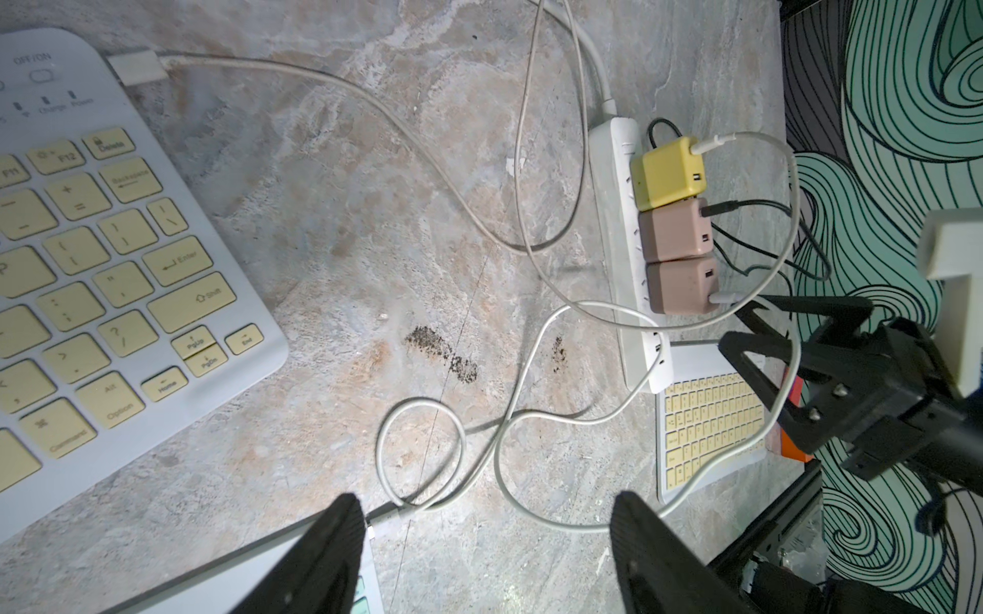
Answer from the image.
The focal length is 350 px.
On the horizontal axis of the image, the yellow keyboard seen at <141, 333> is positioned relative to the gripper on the left.
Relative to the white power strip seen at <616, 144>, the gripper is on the left.
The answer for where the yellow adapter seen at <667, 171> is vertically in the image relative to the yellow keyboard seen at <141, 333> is up.
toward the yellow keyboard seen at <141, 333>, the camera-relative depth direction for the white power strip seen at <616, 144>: closer
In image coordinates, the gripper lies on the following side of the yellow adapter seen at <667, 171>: left.
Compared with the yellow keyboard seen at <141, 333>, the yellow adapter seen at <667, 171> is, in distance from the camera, farther.
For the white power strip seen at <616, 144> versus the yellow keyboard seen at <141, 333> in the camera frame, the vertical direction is up.
